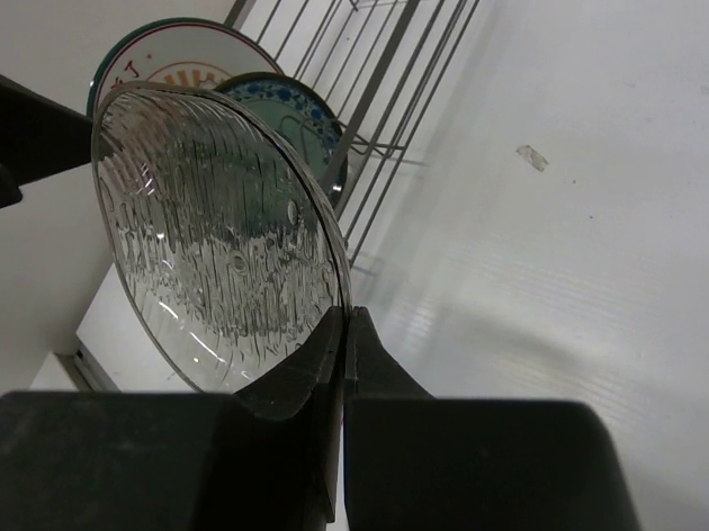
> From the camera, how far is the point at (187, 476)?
3.0 centimeters
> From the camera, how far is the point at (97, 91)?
35.3 centimeters
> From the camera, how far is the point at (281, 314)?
17.5 centimeters
